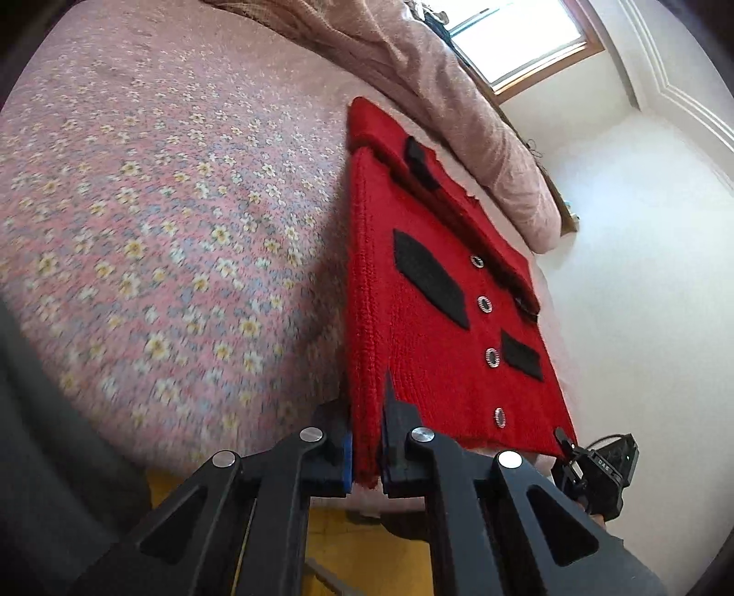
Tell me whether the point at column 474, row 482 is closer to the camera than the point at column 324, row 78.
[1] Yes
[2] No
[1]
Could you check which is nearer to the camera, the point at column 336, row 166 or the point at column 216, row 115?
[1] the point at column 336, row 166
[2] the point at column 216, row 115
[2]
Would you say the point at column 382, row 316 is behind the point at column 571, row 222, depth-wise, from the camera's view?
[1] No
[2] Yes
[1]
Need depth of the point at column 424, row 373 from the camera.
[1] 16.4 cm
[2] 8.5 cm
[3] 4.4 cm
[1]
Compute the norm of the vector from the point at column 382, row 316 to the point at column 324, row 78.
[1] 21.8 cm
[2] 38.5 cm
[2]
